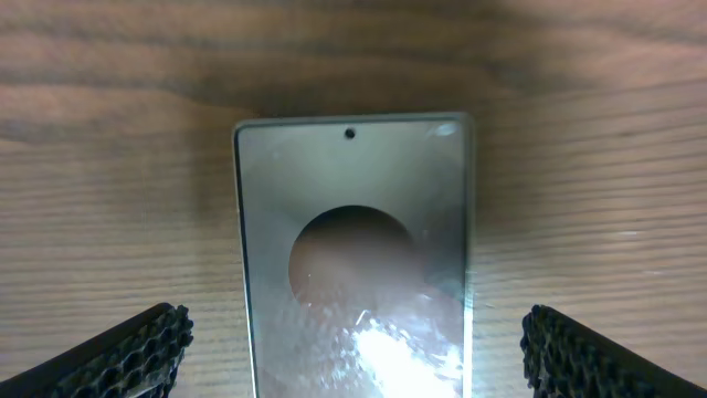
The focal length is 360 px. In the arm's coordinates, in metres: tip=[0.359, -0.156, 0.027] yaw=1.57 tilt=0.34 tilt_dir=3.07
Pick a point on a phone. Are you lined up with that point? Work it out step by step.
Phone: pixel (354, 243)
Where the gripper would land: (351, 293)
Gap right in the image ≈ 0.000 m
Gap up in the image ≈ 0.017 m
Image right, in the arm's axes = (cos(yaw), sin(yaw)) = (cos(1.57), sin(1.57)) = (0.001, 1.000)
Image up, in the arm's axes = (-sin(yaw), cos(yaw)) = (-1.000, 0.001)
Move = gap right × image right + gap up × image up = 0.000 × (0.001, 1.000) + 0.017 × (-1.000, 0.001) = (-0.017, 0.000) m
Target = tip + move = (0.359, -0.156) + (-0.017, 0.000) = (0.342, -0.156) m
Distance to move = √((-0.017)² + 0.000²) = 0.017 m
Lined up (within 0.02 m)? 0.017 < 0.02, so yes
